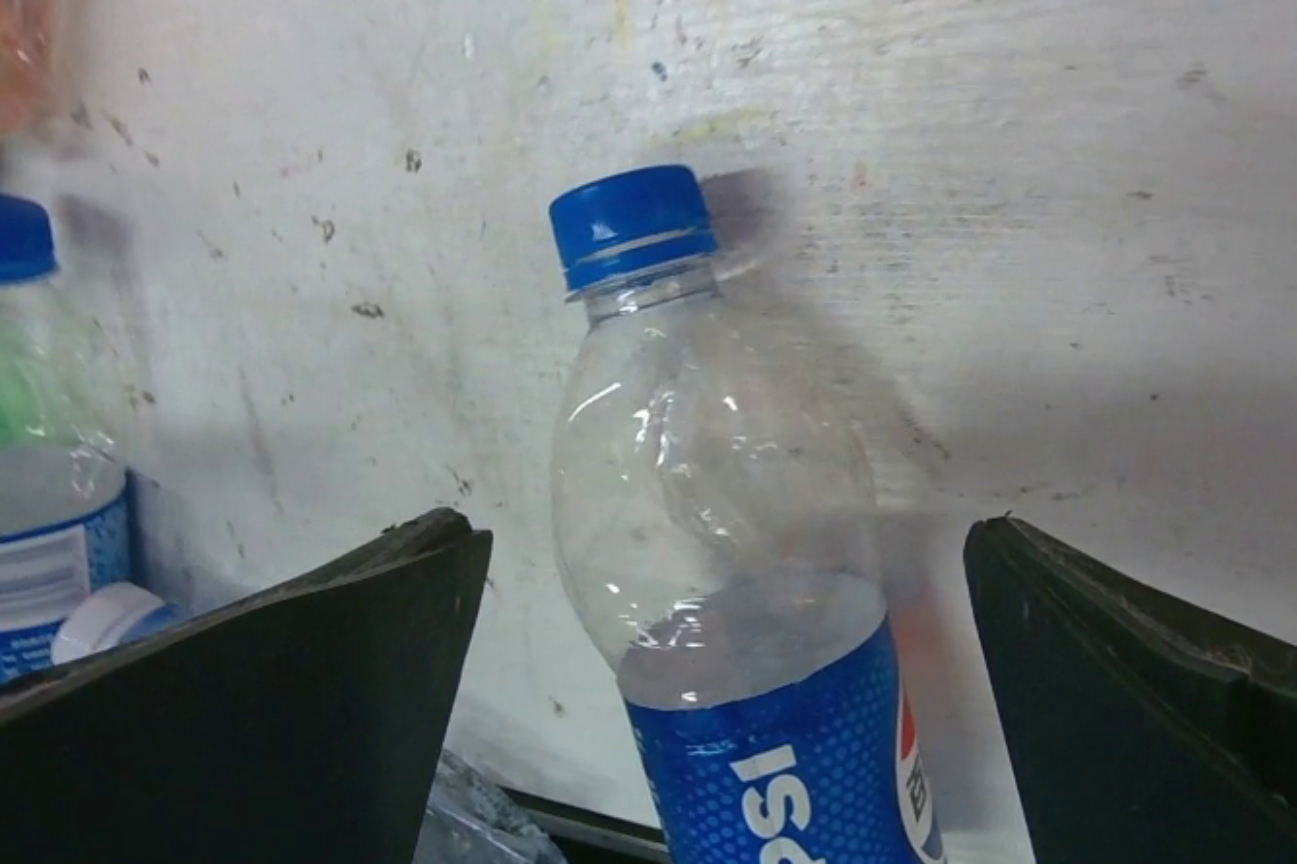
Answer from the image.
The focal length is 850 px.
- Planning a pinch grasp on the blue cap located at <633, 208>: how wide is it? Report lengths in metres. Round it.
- 0.02 metres
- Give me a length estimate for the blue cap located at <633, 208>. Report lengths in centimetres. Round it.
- 3 centimetres
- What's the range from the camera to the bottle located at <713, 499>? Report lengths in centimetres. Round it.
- 17 centimetres
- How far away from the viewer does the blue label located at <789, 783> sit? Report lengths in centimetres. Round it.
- 15 centimetres
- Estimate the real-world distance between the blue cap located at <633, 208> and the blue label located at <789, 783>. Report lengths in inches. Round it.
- 4 inches
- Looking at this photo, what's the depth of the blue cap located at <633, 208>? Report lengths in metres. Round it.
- 0.15 metres
